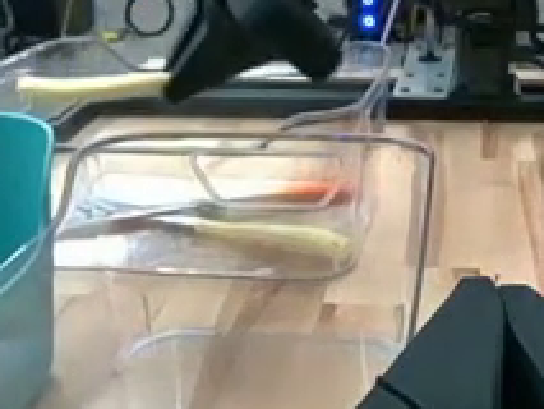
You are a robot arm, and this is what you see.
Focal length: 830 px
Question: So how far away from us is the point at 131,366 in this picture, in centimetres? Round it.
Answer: Maybe 43 centimetres.

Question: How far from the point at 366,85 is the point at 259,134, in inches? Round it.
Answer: That's roughly 6 inches.

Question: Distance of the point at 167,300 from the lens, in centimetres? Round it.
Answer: Its depth is about 49 centimetres.

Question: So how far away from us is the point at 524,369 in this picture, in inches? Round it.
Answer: 3 inches.

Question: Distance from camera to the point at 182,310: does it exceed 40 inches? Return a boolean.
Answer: False

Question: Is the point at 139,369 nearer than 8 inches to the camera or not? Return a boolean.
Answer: False

